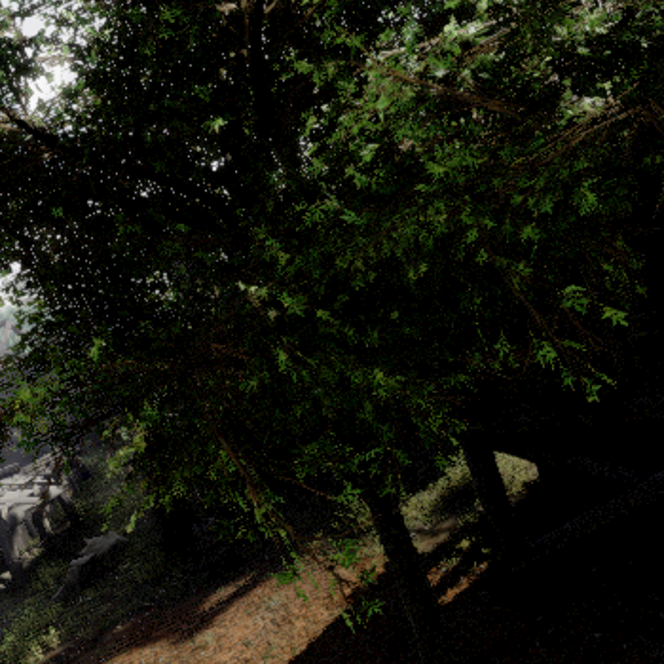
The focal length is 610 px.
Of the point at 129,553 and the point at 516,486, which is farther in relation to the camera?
the point at 129,553

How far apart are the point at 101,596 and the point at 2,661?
2772 mm

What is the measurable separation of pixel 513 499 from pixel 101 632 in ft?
33.0

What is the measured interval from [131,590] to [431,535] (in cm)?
834

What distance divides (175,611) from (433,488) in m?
6.72

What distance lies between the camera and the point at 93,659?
12.9 metres

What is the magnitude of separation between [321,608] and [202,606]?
3429 millimetres

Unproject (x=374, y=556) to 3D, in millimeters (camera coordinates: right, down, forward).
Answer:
(845, 4872, 13182)

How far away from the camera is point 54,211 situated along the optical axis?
23.5 feet

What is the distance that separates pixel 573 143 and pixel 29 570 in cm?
2255

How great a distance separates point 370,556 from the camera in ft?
43.3

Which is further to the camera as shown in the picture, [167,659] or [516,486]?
[516,486]

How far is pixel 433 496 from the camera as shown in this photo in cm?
1467

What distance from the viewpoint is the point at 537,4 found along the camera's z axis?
119 inches

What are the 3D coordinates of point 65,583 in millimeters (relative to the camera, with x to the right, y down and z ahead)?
(-7868, 7414, 16976)

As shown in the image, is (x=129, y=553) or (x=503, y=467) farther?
(x=129, y=553)

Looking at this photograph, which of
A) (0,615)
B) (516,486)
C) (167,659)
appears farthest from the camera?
(0,615)

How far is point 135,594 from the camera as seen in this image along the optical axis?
1536 centimetres

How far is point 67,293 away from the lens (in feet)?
21.5

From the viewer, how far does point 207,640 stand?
40.0 ft

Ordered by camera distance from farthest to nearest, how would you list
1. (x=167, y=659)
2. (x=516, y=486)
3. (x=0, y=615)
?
1. (x=0, y=615)
2. (x=516, y=486)
3. (x=167, y=659)

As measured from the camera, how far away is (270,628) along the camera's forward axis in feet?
38.8

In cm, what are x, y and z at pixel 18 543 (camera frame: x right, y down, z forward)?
(-1261, 851, 2296)
